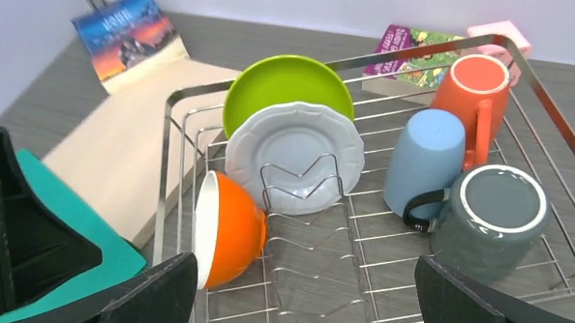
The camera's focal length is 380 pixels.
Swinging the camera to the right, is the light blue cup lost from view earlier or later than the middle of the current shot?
later
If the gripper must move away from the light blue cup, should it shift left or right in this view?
left
